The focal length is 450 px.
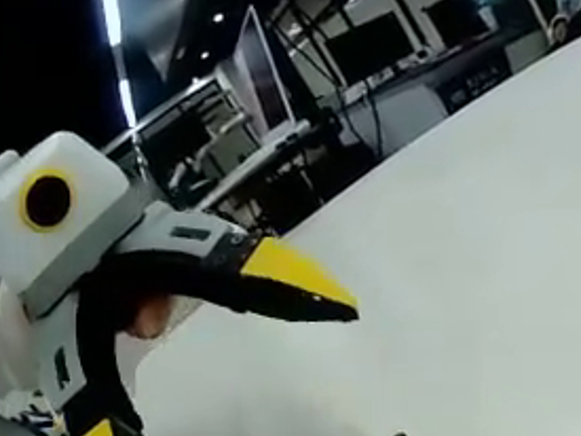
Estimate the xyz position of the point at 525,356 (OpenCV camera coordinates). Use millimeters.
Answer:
(107, 62, 177)

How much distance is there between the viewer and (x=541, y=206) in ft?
0.939

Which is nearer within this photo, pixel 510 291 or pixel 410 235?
pixel 510 291

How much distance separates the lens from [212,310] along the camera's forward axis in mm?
566

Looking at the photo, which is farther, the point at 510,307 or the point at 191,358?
the point at 191,358

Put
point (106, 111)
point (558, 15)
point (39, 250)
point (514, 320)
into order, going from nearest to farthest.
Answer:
point (39, 250)
point (514, 320)
point (558, 15)
point (106, 111)

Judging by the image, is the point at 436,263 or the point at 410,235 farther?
the point at 410,235

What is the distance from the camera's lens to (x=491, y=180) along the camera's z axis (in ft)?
1.267

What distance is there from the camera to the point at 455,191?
1.357 ft

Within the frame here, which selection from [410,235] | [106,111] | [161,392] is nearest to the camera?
[410,235]

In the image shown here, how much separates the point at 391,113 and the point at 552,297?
2.171m

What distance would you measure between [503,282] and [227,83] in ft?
18.976

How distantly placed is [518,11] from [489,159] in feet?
7.602

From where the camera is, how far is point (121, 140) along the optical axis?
555.5 cm

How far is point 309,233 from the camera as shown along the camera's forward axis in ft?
1.934

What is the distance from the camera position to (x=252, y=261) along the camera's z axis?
17.3 cm

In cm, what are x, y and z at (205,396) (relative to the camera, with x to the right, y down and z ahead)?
(-7.7, 14.7, 35.5)

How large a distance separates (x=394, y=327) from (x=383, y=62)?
8.948 ft

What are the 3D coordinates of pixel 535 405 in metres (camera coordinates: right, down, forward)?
(0.098, 0.075, 0.150)

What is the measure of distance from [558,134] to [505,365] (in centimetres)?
31.2

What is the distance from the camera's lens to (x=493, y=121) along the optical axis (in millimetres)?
567

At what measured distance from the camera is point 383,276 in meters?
0.346

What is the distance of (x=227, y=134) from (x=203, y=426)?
13.771ft
